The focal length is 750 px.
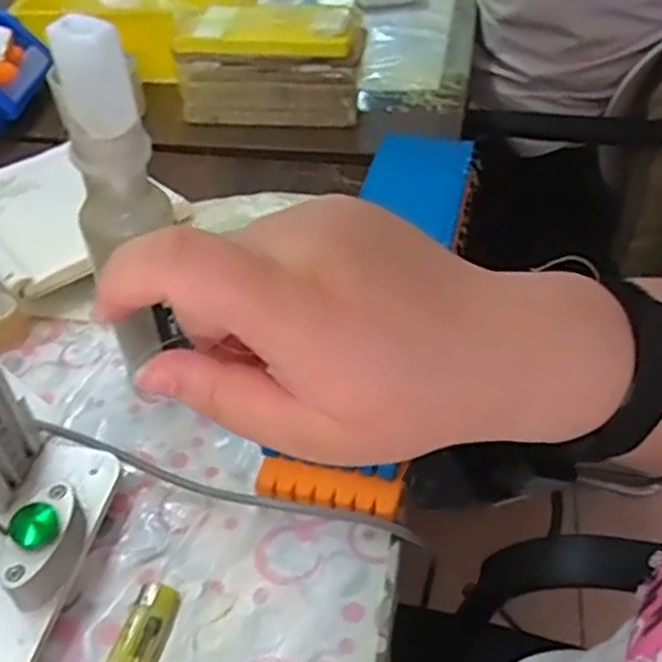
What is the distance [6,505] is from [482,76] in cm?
70.2

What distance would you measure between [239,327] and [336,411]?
0.125 ft

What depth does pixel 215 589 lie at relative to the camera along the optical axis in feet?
1.28

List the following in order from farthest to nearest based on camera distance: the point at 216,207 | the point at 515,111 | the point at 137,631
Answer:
1. the point at 515,111
2. the point at 216,207
3. the point at 137,631

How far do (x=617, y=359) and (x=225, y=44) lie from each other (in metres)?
0.49

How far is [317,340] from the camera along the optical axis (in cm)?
19.7

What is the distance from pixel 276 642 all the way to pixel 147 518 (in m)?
0.10

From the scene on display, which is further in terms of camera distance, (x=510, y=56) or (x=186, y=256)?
(x=510, y=56)

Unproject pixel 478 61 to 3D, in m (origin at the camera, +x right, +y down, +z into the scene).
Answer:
(0.170, -0.311, 0.861)

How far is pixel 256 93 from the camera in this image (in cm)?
66.5

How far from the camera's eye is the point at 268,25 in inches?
24.92

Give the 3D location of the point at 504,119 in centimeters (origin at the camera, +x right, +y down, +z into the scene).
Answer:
(21.2, -25.8, 91.3)

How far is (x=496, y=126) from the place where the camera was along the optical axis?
3.037 feet

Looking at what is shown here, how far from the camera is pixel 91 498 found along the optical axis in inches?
16.01

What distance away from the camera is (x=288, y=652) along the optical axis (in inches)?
14.48

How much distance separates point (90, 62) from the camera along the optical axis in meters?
0.34

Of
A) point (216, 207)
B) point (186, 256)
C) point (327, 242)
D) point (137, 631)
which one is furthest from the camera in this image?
point (216, 207)

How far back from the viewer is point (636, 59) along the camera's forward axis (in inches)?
33.14

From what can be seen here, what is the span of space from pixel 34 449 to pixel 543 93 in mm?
699

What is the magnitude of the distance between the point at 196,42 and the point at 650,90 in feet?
2.12

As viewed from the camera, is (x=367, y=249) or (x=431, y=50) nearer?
(x=367, y=249)

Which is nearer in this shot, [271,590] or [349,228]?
[349,228]

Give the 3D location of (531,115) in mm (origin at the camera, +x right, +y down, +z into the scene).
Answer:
(239, -258, 896)
